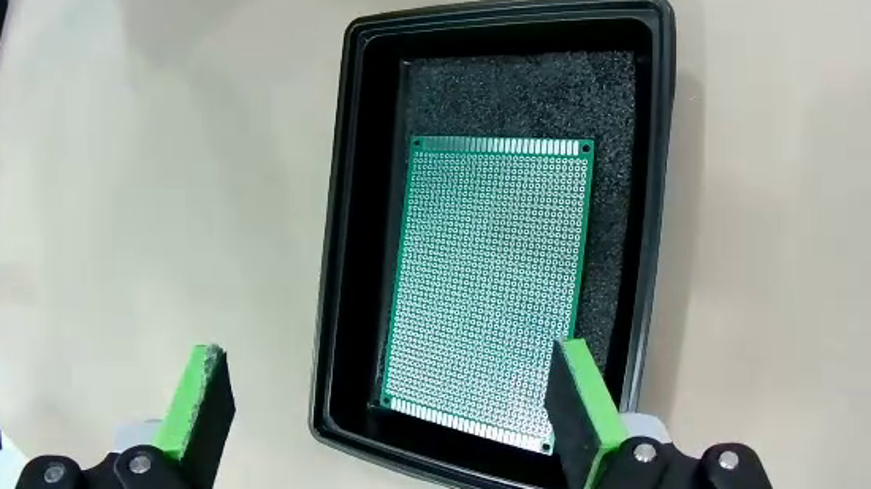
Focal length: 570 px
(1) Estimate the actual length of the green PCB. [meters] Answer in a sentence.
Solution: The actual length of the green PCB is close to 0.123 m.
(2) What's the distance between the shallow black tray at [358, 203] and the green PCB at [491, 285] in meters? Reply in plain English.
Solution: Straight-line distance, the shallow black tray to the green PCB: 0.066 m.
